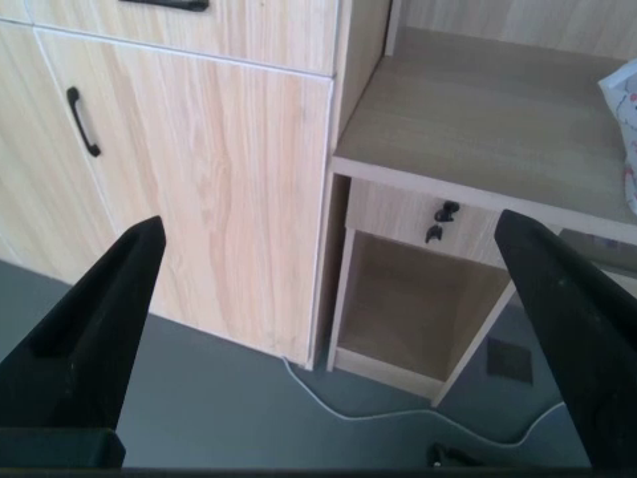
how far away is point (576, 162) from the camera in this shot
Roughly 61.1 centimeters.
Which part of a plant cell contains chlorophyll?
The chloroplast.
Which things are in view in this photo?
The photo shows a light wooden cabinet with black handles, a wooden desk with a small drawer and an open compartment, a white cable on a grey floor, part of a patterned white item, and dark gripper fingers.
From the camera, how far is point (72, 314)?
Around 8.9 centimeters.
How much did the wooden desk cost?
The photo cannot show its price.
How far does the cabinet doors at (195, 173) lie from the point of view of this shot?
Close to 67.4 centimeters.
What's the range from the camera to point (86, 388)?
That's 8.1 centimeters.
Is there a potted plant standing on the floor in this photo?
No, there is not.
